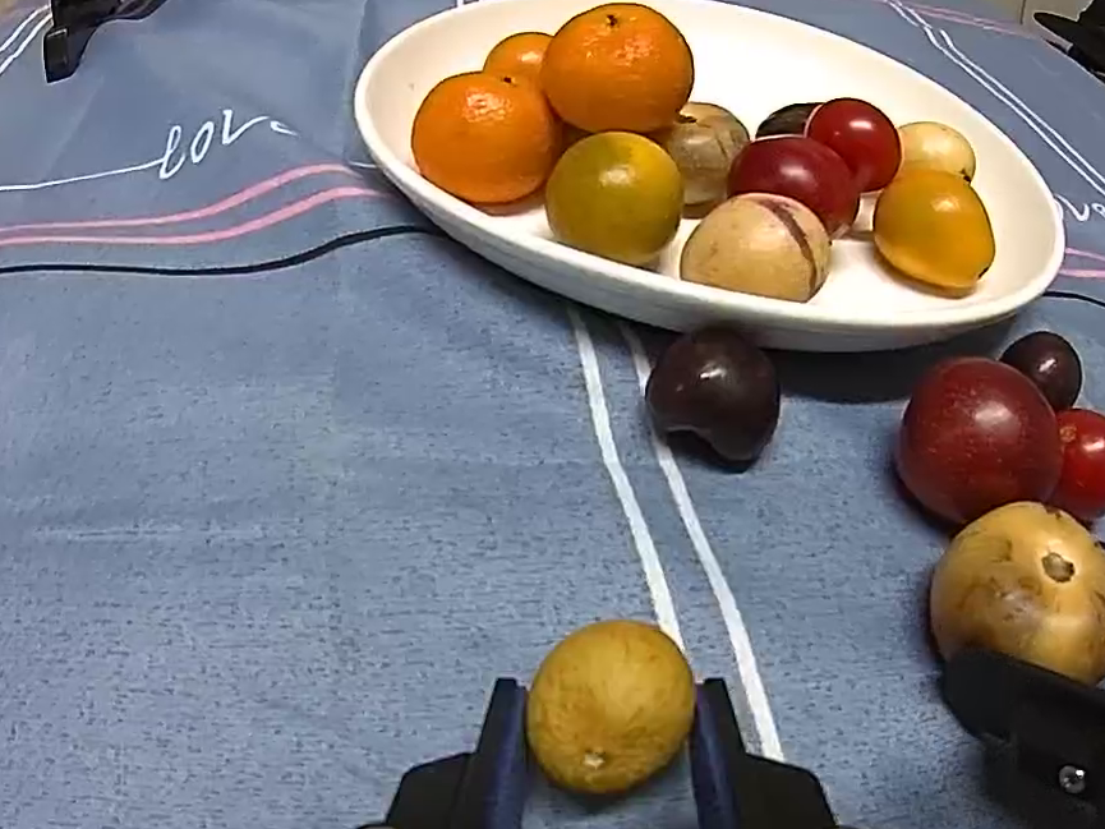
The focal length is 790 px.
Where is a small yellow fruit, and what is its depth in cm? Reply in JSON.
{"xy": [608, 701], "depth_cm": 10.8}
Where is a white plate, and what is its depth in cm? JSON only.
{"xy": [758, 61], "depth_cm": 32.4}
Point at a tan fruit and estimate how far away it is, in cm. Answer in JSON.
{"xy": [758, 245], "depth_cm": 17.8}
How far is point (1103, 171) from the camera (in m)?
0.348
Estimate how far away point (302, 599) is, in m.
0.148
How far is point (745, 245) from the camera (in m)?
0.179
